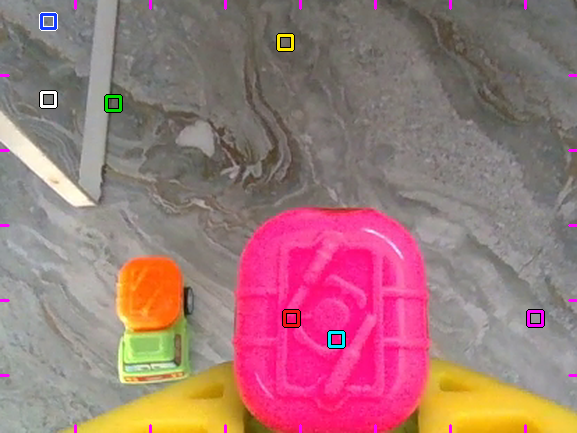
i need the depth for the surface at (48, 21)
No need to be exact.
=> 12 inches.
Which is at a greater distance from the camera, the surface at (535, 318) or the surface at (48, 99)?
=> The surface at (48, 99).
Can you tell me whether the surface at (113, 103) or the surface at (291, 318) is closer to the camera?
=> The surface at (291, 318).
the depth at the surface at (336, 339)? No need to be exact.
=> 3 inches.
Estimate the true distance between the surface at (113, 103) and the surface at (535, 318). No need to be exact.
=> 10 inches.
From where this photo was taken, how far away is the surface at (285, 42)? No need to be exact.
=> 12 inches.
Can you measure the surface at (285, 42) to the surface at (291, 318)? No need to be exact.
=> 10 inches.
